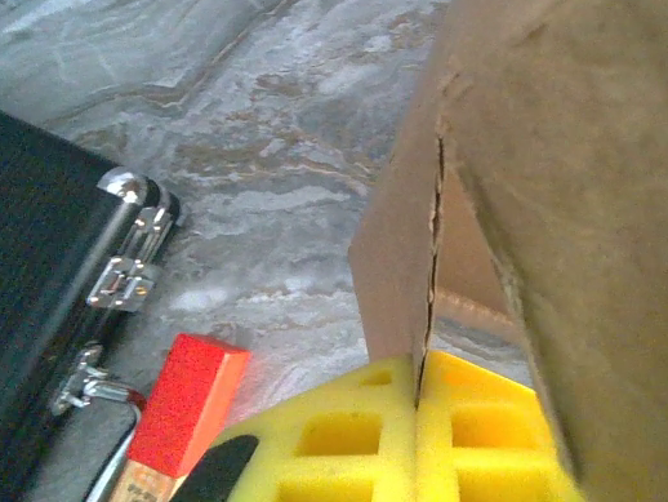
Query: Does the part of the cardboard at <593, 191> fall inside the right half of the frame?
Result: yes
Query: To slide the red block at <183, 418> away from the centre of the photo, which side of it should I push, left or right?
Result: right
